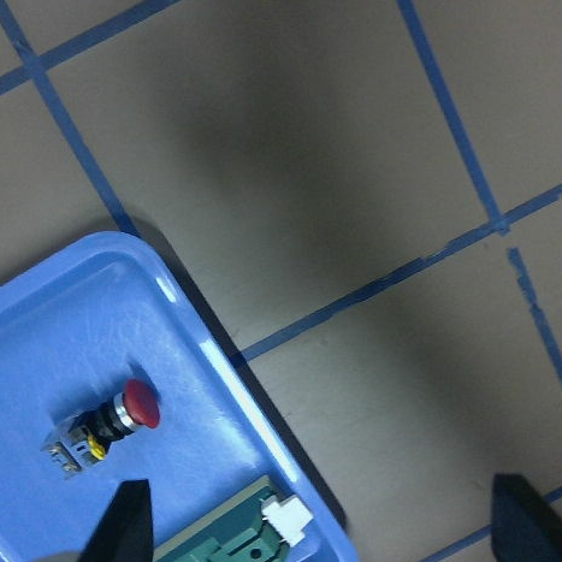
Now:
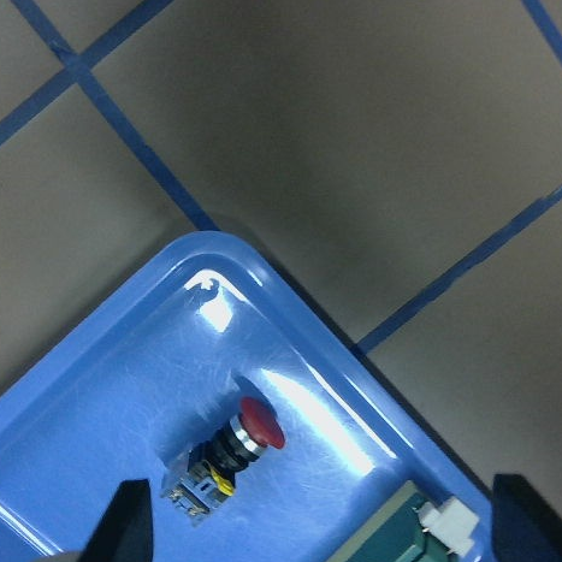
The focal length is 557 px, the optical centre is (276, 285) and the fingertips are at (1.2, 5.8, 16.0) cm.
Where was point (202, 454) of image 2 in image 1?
[84, 420]
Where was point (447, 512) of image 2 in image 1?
[286, 506]
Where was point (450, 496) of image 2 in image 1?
[292, 494]
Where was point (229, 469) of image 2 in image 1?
[105, 437]
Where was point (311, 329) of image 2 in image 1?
[200, 332]
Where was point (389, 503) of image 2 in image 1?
[244, 491]
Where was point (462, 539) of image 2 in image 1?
[295, 531]
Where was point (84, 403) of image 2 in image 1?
out of view
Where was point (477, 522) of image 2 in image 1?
[310, 519]
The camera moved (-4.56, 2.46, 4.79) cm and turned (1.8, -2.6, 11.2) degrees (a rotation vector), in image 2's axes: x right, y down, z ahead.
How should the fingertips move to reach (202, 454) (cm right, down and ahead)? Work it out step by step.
In image 1: (84, 420)
Lens distortion: small
Corrected for the turn = (84, 420) rotated by (-1.8, 2.6, -11.2) degrees = (141, 469)
Shift in x = 141 - 202 = -61 px
Pixels from centre = 141 - 276 = -135 px
Depth = (focal length * move right - pixels from centre * move ahead) / shift = (557 * (-4.56) - (-135) * 4.79) / (-61) = (-2539.92 - (-646.65)) / (-61) = -1893.27 / (-61) = 31.0 cm
Right of the camera = (x - centre x) * depth / focal length = (202 - 276) * 31.0 / 557 = -4.1 cm
Down from the camera = (y - centre y) * depth / focal length = (454 - 285) * 31.0 / 557 = 9.4 cm
Offset = (right, down, depth) - fingertips = (-4.1, 9.4, 31.0) - (1.2, 5.8, 16.0) = (-5.3, 3.6, 15.0) cm
Between the fingers? no
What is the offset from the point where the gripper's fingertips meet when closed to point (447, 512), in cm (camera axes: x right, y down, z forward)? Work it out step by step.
In image 1: (286, 506)
Lens distortion: small
Corrected for the turn = (286, 506) rotated by (-1.8, 2.6, -11.2) degrees = (357, 518)
Shift in x = 357 - 447 = -90 px
Pixels from centre = 357 - 276 = 81 px
Depth = (focal length * move right - pixels from centre * move ahead) / shift = (557 * (-4.56) - 81 * 4.79) / (-90) = (-2539.92 - 387.99) / (-90) = -2927.91 / (-90) = 32.5 cm
Right of the camera = (x - centre x) * depth / focal length = (447 - 276) * 32.5 / 557 = 10.0 cm
Down from the camera = (y - centre y) * depth / focal length = (512 - 285) * 32.5 / 557 = 13.2 cm
Offset = (right, down, depth) - fingertips = (10.0, 13.2, 32.5) - (1.2, 5.8, 16.0) = (8.8, 7.4, 16.5) cm
Between the fingers? no
